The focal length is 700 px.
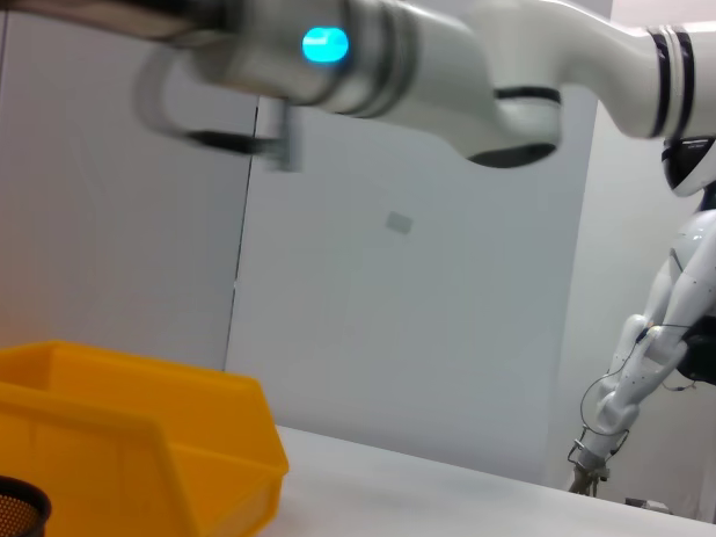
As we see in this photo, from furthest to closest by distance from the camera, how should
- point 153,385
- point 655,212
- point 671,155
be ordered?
point 655,212 → point 671,155 → point 153,385

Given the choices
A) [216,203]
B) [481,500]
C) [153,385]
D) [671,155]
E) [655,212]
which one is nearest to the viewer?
[153,385]

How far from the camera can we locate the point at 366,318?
33.20 inches

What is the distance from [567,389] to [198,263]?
1.783 m

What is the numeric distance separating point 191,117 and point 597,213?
5.889ft

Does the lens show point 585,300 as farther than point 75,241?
Yes

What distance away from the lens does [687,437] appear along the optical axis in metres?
2.219

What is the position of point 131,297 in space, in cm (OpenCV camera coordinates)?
(-21.7, 2.8, 67.8)

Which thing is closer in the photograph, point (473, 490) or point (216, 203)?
point (473, 490)

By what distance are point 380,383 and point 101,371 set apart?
0.365 m

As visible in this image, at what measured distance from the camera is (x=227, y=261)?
0.861 meters

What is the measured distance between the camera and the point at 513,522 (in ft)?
2.100

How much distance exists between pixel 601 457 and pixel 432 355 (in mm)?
1229

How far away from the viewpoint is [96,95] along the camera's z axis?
0.591 m

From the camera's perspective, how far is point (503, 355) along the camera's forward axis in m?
0.806

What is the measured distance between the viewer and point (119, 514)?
41.9cm

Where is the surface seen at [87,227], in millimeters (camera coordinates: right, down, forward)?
(-230, -34, 603)

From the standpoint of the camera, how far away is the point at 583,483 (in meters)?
1.903

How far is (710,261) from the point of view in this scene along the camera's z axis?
5.648 ft

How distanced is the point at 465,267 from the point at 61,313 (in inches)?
17.19

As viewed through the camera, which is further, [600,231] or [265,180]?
[600,231]

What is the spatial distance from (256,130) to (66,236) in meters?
0.351

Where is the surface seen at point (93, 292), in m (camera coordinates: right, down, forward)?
(-0.232, 0.021, 0.622)
